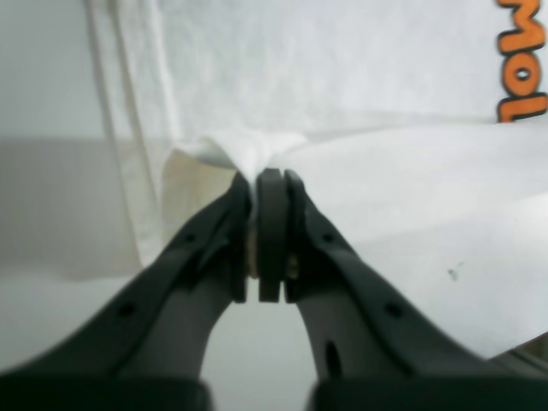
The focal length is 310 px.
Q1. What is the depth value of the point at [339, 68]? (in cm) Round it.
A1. 18

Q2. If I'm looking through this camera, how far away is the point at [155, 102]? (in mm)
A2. 148

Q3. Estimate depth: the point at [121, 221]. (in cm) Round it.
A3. 15

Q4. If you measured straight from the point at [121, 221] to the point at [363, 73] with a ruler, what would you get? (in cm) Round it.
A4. 16

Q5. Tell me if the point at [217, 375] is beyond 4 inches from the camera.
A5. Yes.

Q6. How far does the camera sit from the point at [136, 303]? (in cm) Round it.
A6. 6

